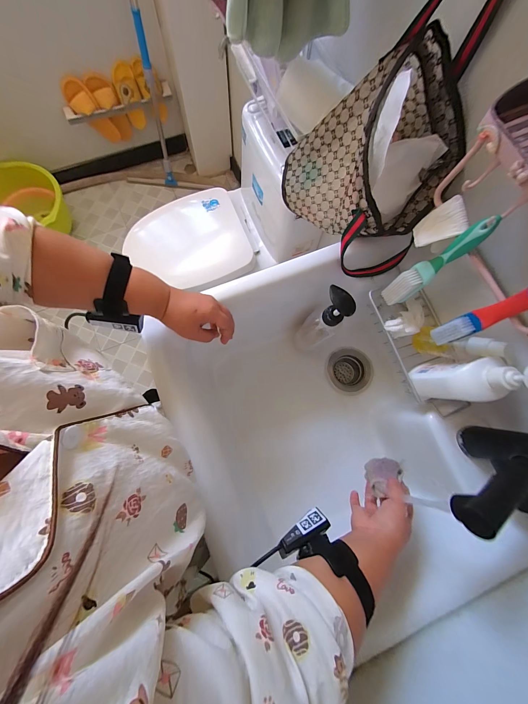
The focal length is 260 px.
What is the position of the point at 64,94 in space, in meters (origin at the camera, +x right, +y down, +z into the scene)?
(-0.845, -1.088, 1.098)

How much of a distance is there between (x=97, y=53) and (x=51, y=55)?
17.6 cm

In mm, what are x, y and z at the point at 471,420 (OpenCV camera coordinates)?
(369, 122, 461)

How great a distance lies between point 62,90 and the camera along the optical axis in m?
1.09

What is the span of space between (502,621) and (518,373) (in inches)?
12.66

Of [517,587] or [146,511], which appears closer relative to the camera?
[146,511]

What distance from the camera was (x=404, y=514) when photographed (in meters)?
0.34

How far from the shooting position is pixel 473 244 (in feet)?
1.06

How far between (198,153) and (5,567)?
1941 mm

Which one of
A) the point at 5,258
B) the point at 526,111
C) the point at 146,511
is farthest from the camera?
the point at 526,111

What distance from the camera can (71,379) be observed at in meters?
0.22

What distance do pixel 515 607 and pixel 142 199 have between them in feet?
6.25

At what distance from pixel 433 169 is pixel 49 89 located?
1.59 metres

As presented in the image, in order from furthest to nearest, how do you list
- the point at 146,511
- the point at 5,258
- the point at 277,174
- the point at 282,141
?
1. the point at 277,174
2. the point at 282,141
3. the point at 5,258
4. the point at 146,511

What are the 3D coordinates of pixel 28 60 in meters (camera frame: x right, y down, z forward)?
(-0.919, -1.139, 1.014)

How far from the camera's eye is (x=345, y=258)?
48.2 centimetres

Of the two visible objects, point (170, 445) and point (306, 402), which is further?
point (306, 402)

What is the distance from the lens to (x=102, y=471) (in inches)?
7.57

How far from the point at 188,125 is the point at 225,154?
9.06 inches

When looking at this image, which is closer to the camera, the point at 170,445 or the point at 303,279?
the point at 170,445

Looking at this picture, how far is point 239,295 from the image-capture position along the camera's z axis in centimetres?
46.1

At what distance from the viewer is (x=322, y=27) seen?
414 millimetres

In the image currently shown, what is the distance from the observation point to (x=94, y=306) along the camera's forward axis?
0.32 meters
